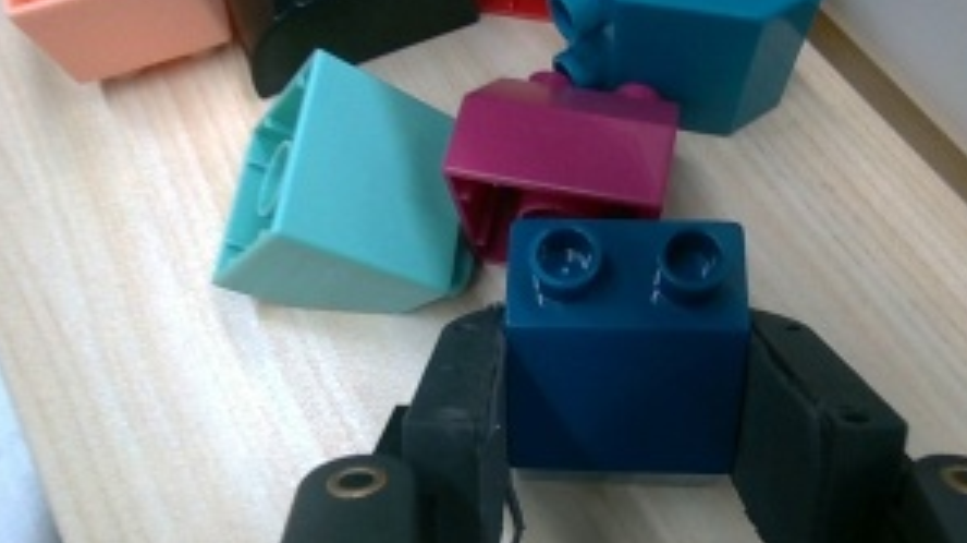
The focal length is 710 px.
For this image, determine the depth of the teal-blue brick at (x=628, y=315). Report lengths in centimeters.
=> 8.1
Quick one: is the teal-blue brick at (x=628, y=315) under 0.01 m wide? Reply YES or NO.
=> NO.
